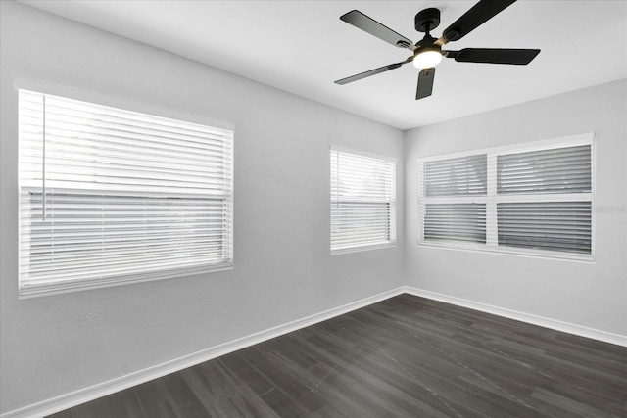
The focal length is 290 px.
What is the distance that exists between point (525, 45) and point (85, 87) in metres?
3.48

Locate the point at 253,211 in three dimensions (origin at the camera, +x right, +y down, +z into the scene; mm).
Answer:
(-632, 31, 3090)

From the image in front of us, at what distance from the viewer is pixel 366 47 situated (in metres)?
2.48

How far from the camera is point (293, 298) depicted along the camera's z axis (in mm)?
3443

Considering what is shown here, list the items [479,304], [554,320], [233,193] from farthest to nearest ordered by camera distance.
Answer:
[479,304] → [554,320] → [233,193]

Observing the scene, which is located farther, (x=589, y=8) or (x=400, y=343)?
(x=400, y=343)

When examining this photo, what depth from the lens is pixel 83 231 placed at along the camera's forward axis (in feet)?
7.11

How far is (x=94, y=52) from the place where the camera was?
7.29 ft

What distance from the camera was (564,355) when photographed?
283cm

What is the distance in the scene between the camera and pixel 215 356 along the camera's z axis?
278 centimetres

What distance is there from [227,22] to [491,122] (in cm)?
358

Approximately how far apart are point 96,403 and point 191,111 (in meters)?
2.40

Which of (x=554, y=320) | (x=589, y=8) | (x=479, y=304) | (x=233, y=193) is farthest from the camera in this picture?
(x=479, y=304)

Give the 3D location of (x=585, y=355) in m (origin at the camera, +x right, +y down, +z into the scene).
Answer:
(2.61, 1.41, 2.82)

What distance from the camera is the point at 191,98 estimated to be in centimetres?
268

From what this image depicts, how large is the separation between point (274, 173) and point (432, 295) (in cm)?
318

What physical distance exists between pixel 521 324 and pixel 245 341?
3284mm

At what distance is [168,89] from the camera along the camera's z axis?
8.38ft

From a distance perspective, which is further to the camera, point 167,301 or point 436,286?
point 436,286

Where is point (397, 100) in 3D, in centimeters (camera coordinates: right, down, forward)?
(104, -135, 365)

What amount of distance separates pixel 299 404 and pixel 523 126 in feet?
13.2

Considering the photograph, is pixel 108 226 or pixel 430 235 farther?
pixel 430 235

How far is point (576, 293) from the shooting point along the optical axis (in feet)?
11.0
